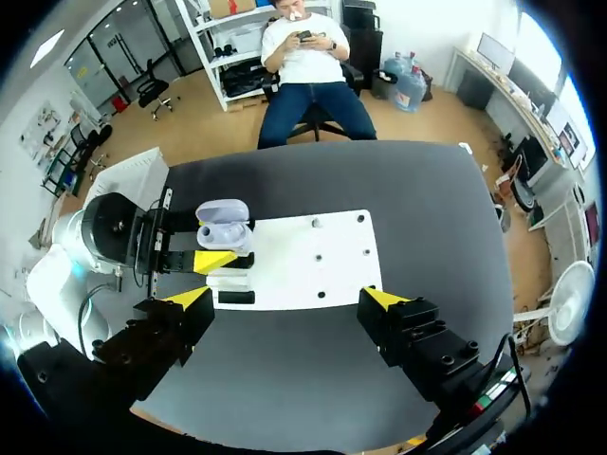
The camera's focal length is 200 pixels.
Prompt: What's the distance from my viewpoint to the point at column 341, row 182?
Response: 15in.

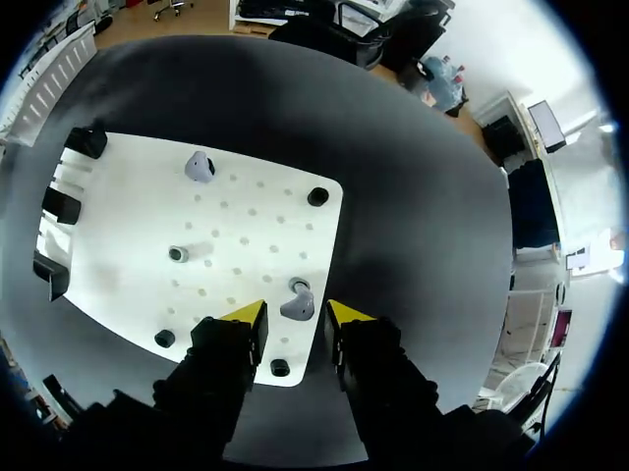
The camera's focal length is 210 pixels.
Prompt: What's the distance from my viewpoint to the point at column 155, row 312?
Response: 4in.

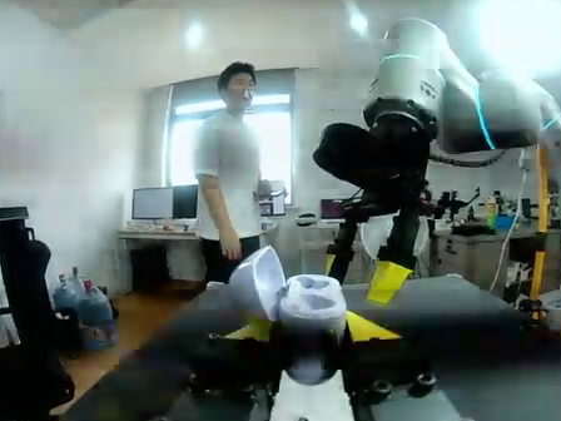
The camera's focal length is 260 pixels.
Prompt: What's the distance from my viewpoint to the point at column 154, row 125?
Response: 120in.

